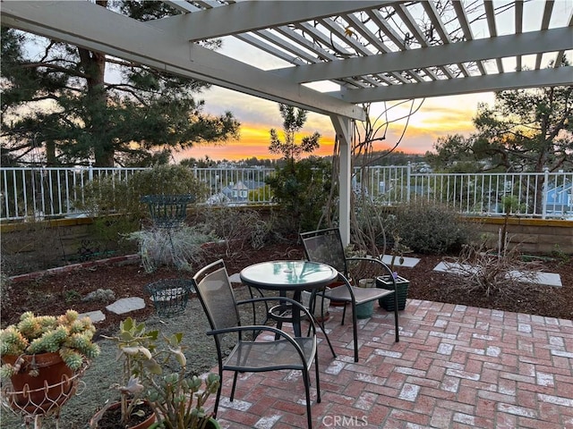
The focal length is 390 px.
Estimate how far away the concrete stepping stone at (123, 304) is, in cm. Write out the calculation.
Opposite edges: (106, 310), (144, 300)
Real span ≈ 40.0 cm
Apparent span = sqrt((144 - 106)^2 + (310 - 300)^2) = 39 px
Distance from the camera = focal length * real span / apparent span = 390 * 40.0 / 39 = 400.0 cm
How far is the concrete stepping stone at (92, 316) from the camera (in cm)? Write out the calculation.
Opposite edges: (81, 317), (103, 313)
Real span ≈ 21.6 cm
Apparent span = sqrt((103 - 81)^2 + (317 - 313)^2) = 22 px
Distance from the camera = focal length * real span / apparent span = 390 * 21.6 / 22 = 382.9 cm
